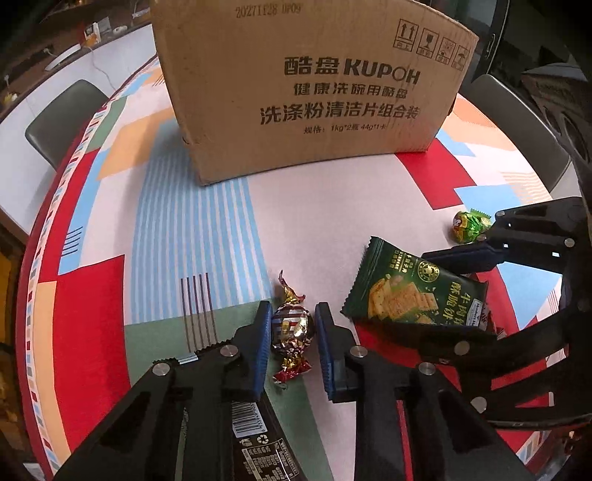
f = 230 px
**Is the camera closer to pixel (x=372, y=166) than to pixel (x=298, y=297)? Return a boolean.**
False

**Is the camera closer to pixel (x=309, y=67) than to pixel (x=304, y=165)? Return a boolean.**
True

**Estimate how far from the lens pixel (x=259, y=435) is. I need it in mm. No need to be exact. Write numbers in words.**
Eighty-three millimetres

**In this photo, does pixel (x=184, y=374) lie less than 200 millimetres from the point the shot was taken from? Return a boolean.**
True

